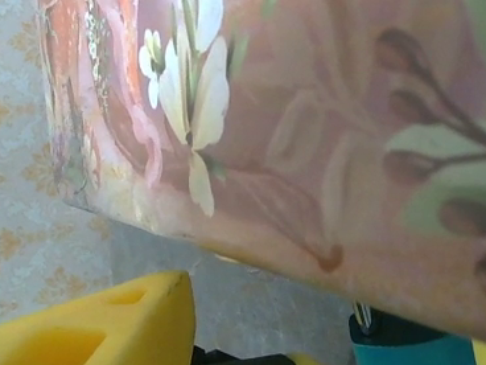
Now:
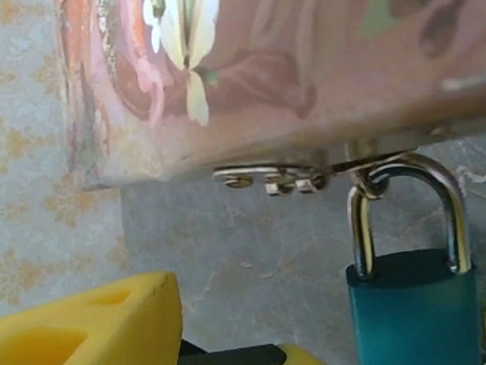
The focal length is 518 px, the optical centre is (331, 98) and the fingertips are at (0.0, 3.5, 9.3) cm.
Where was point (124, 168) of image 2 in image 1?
[117, 210]
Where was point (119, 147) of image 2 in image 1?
[111, 187]
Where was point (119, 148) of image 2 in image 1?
[111, 188]
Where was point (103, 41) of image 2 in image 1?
[93, 69]
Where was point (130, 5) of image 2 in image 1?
[124, 45]
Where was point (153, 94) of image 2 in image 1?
[150, 150]
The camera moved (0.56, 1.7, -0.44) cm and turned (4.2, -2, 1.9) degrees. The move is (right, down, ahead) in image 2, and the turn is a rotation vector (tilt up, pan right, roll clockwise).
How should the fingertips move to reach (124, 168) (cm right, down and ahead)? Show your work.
Same point in image 1: (117, 210)
Lens distortion: small
With the camera's turn undone = (117, 210) rotated by (-4.2, 2, -1.9) degrees = (138, 255)
Parallax in y = 255 − 168 = 87 px
Pixels from centre = 255 − 98 = 157 px
Depth = (focal length × move down − pixels from centre × move ahead) ÷ parallax = (518 × 1.7 − 157 × (-0.44)) ÷ 87 = (880.6 − (-69.08)) ÷ 87 = 949.68 ÷ 87 = 10.9 cm
Right of the camera = (x − centre x) × depth ÷ focal length = (124 − 331) × 10.9 ÷ 518 = -4.4 cm
Down from the camera = (y − centre y) × depth ÷ focal length = (168 − 98) × 10.9 ÷ 518 = 1.5 cm
Offset = (right, down, depth) − fingertips = (-4.4, 1.5, 10.9) − (0.0, 3.5, 9.3) = (-4.4, -2.0, 1.6) cm
Between the fingers? no
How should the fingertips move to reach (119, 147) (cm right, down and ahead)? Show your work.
Same point in image 1: (111, 187)
Lens distortion: small
With the camera's turn undone = (111, 187) rotated by (-4.2, 2, -1.9) degrees = (132, 232)
Parallax in y = 232 − 147 = 85 px
Pixels from centre = 232 − 98 = 134 px
Depth = (focal length × move down − pixels from centre × move ahead) ÷ parallax = (518 × 1.7 − 134 × (-0.44)) ÷ 85 = (880.6 − (-58.96)) ÷ 85 = 939.56 ÷ 85 = 11.1 cm
Right of the camera = (x − centre x) × depth ÷ focal length = (119 − 331) × 11.1 ÷ 518 = -4.5 cm
Down from the camera = (y − centre y) × depth ÷ focal length = (147 − 98) × 11.1 ÷ 518 = 1.1 cm
Offset = (right, down, depth) − fingertips = (-4.5, 1.1, 11.1) − (0.0, 3.5, 9.3) = (-4.5, -2.4, 1.8) cm
Between the fingers? no
